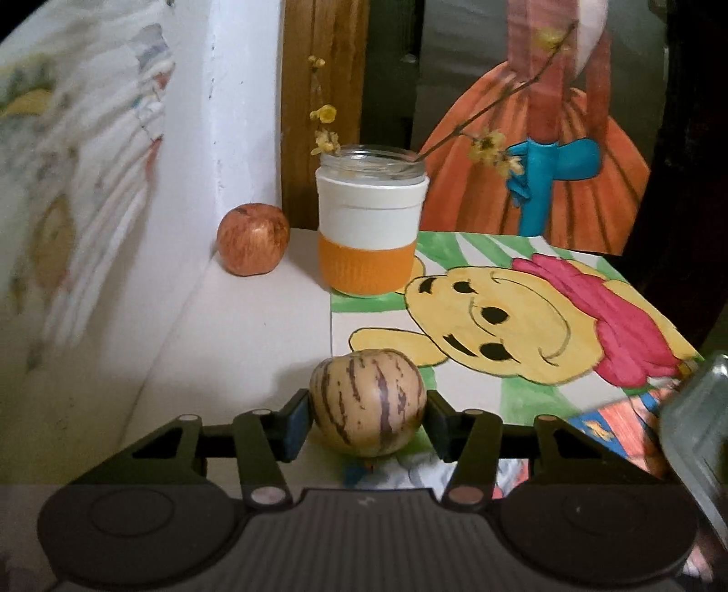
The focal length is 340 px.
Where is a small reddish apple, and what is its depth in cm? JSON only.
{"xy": [254, 233], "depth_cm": 25.0}
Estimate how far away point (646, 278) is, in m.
0.704
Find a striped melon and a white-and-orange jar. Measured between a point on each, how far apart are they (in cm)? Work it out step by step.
Striped melon: at (367, 395), depth ≈ 11.9 cm
White-and-orange jar: at (372, 190), depth ≈ 21.2 cm
Offset across the image ≈ 11.1 cm
Depth offset = 21.2 - 11.9 = 9.3 cm
Straight-line distance = sqrt(offset across the image^2 + depth offset^2) = sqrt(11.1^2 + 9.3^2) = 14.5 cm
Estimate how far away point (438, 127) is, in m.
0.478
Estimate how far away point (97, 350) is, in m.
0.129
